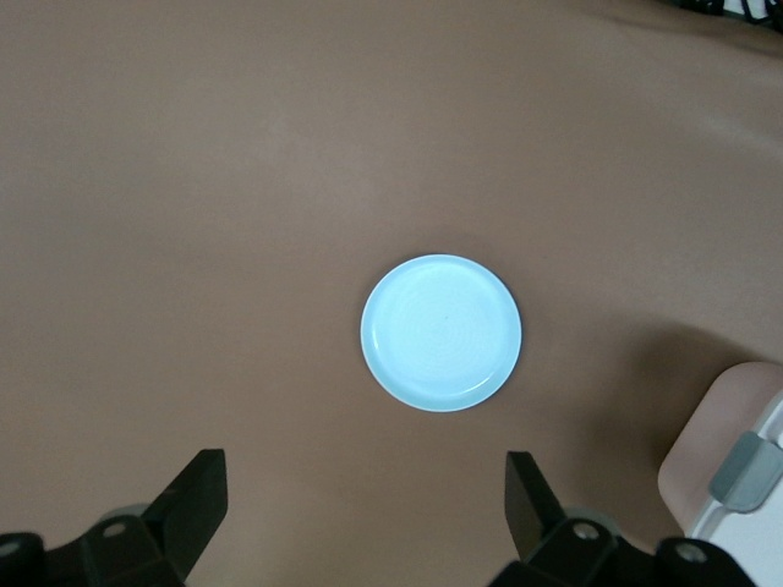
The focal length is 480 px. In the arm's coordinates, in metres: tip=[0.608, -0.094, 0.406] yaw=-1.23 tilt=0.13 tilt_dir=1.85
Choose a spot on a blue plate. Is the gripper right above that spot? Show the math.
Blue plate: pixel (442, 333)
Where the gripper would land: (430, 323)
Offset right in the picture ≈ 0.013 m
Offset up in the picture ≈ -0.012 m
Picture right, in the arm's axes = (cos(yaw), sin(yaw)) = (cos(-1.23), sin(-1.23)) = (0.334, -0.942)
Picture up, in the arm's axes = (-sin(yaw), cos(yaw)) = (0.942, 0.334)
Move = offset right × picture right + offset up × picture up = 0.013 × (0.334, -0.942) + (-0.012) × (0.942, 0.334) = (-0.007, -0.016) m
New position = tip + move = (0.608, -0.094) + (-0.007, -0.016) = (0.601, -0.110) m
Length of the move = √((-0.007)² + (-0.016)²) = 0.017 m
Lined up (within 0.02 m)? 0.017 < 0.02, so yes
